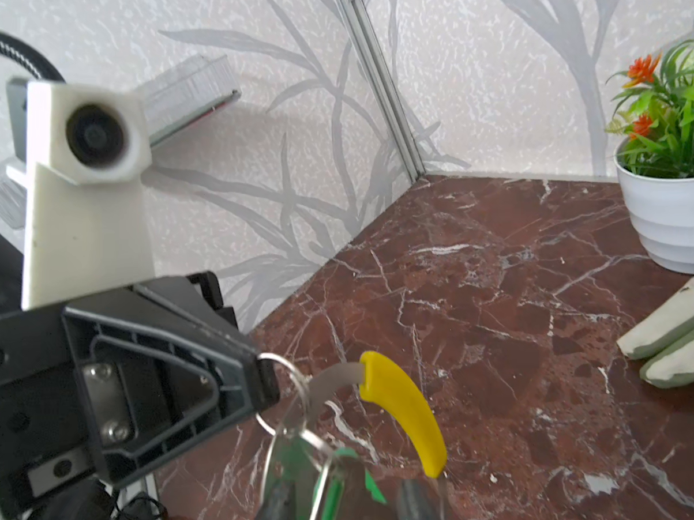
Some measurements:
Q: Pick the farther one: the spot at pixel <672, 21> or the spot at pixel <414, 55>. Format: JSON
A: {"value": "spot at pixel <414, 55>"}
Q: How much distance separates the camera from the spot at pixel <672, 151> (cm)? Format: JSON
A: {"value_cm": 33.0}
Q: Which is farther from the spot the photo was taken from, the spot at pixel <144, 323> or the spot at pixel <293, 11>? Format: JSON
A: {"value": "spot at pixel <293, 11>"}
Q: I'd like to know the distance between the spot at pixel <365, 153> and the spot at pixel <144, 323>. [cm] Format: JSON
A: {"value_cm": 77.8}
Q: The spot at pixel <365, 153> vs the spot at pixel <26, 433>: is the first one nearer the camera? Format: JSON
A: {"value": false}
Q: The spot at pixel <672, 151> to the spot at pixel <26, 433>, how far (cm)? Format: JSON
A: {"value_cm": 45.0}
